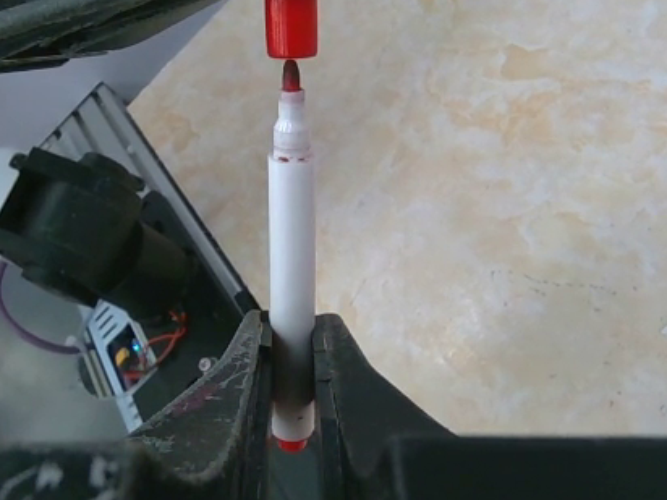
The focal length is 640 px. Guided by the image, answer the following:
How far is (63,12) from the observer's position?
0.10 metres

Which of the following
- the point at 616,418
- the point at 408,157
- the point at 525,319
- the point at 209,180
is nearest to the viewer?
the point at 616,418

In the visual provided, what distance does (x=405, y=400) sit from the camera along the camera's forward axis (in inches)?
3.87

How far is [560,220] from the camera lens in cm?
36.3

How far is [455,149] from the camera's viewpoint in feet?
1.37

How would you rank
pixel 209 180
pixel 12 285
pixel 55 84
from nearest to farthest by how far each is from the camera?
pixel 209 180
pixel 12 285
pixel 55 84

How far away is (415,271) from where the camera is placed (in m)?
0.40

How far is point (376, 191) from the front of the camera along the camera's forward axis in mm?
438

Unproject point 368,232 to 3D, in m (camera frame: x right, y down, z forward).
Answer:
(0.023, -0.012, 0.426)

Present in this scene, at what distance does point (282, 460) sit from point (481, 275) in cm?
16.2

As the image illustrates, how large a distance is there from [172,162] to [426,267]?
28.0 cm

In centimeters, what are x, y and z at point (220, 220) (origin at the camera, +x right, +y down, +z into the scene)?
(-8.9, -2.3, 50.2)

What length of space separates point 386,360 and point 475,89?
193 millimetres

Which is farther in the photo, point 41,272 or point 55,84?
point 55,84

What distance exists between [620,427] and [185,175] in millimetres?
391

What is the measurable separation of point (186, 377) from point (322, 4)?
0.34 metres

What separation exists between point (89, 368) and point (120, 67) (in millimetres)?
346

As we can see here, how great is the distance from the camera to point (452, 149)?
0.42 m

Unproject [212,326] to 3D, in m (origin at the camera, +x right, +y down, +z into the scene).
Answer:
(-0.086, 0.054, 0.452)

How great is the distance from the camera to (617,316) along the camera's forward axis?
32.7 centimetres

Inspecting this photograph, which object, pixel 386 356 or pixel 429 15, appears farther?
pixel 429 15

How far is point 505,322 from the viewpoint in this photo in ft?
1.16

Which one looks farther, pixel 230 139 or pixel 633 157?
pixel 230 139
